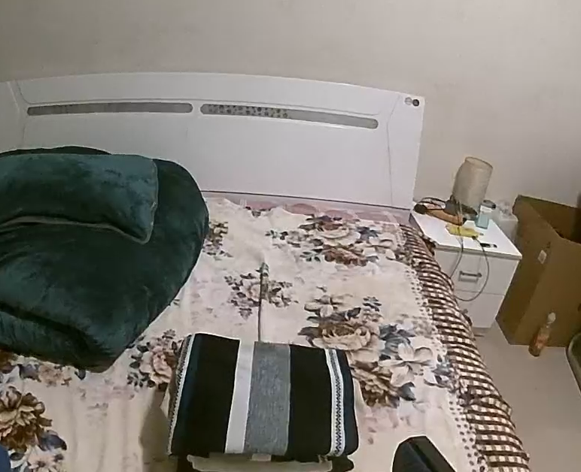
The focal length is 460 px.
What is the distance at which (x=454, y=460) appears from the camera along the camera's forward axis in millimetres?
747

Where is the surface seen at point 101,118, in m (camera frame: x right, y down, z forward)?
(-0.693, -0.466, 1.606)

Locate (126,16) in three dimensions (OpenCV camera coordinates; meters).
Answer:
(-0.566, -0.843, 1.512)

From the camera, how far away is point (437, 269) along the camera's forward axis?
139.9cm

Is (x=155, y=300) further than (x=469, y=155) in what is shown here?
No

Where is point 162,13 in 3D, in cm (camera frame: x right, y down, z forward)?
(-42.6, -83.9, 151.7)

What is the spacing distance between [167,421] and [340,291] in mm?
599

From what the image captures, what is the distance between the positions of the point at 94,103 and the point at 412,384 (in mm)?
1446

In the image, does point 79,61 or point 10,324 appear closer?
point 10,324

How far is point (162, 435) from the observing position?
718 millimetres

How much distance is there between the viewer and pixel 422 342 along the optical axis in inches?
41.39

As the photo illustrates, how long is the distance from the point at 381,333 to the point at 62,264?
0.748 meters

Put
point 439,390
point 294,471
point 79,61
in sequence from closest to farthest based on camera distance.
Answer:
point 294,471 < point 439,390 < point 79,61

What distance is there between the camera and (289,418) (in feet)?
2.226

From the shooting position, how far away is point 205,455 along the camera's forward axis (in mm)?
621

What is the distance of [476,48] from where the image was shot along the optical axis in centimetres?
162.0

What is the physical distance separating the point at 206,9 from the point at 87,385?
1.348 meters

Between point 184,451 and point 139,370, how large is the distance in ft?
0.913

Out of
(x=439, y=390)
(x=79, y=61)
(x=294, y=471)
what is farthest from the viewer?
(x=79, y=61)

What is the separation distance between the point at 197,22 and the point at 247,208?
720mm

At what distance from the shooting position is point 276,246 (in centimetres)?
137.4

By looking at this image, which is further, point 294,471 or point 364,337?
point 364,337

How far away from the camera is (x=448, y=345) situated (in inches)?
41.63
